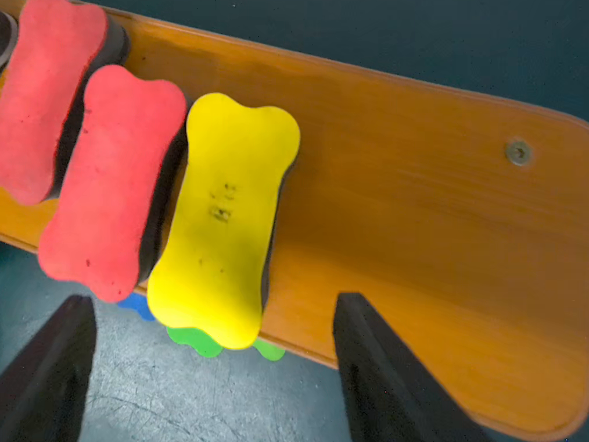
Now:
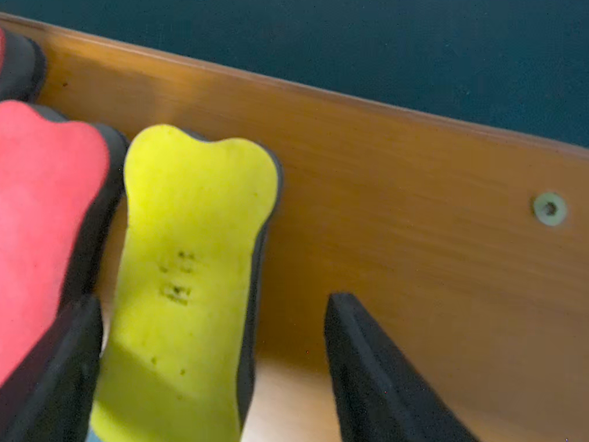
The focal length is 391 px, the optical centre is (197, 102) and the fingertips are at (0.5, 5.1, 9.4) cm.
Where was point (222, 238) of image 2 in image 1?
[257, 175]
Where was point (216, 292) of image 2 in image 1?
[251, 214]
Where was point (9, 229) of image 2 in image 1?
[111, 157]
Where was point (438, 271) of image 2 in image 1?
[427, 200]
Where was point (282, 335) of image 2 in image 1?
[299, 247]
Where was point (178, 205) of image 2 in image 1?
[226, 150]
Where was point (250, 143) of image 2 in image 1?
[280, 110]
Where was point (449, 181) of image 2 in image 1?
[439, 132]
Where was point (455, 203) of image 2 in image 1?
[443, 149]
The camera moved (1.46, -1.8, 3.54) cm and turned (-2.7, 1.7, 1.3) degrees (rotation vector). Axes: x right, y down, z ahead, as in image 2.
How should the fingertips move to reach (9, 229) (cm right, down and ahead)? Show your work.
Same point in image 1: (111, 157)
Lens distortion: small
Without the rotation = (111, 157) rotated by (2.7, -1.7, -1.3) degrees = (100, 141)
Shift in x = 100 − 9 = 91 px
Pixels from centre = 100 − 197 = -97 px
Depth = (focal length × move right − pixels from centre × move ahead) ÷ shift = (391 × 1.46 − (-97) × 3.54) ÷ 91 = (570.86 − (-343.38)) ÷ 91 = 914.24 ÷ 91 = 10.0 cm
Right of the camera ≈ -4.8 cm
Down from the camera ≈ 3.0 cm
Offset = (right, down, depth) − fingertips = (-4.8, 3.0, 10.0) − (0.5, 5.1, 9.4) = (-5.3, -2.1, 0.6) cm
Between the fingers? no
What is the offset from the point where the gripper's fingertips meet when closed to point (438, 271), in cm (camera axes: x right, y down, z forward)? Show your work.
Same point in image 1: (427, 200)
Lens distortion: small
Without the rotation = (427, 200) rotated by (2.7, -1.7, -1.3) degrees = (411, 174)
Shift in y = 174 − 271 = -97 px
Pixels from centre = 174 − 102 = 72 px
Depth = (focal length × move down − pixels from centre × move ahead) ÷ shift = (391 × (-1.8) − 72 × 3.54) ÷ (-97) = (-703.8 − 254.88) ÷ (-97) = -958.68 ÷ (-97) = 9.9 cm
Right of the camera ≈ 6.1 cm
Down from the camera ≈ 4.0 cm
Offset = (right, down, depth) − fingertips = (6.1, 4.0, 9.9) − (0.5, 5.1, 9.4) = (5.6, -1.1, 0.5) cm
Between the fingers? no
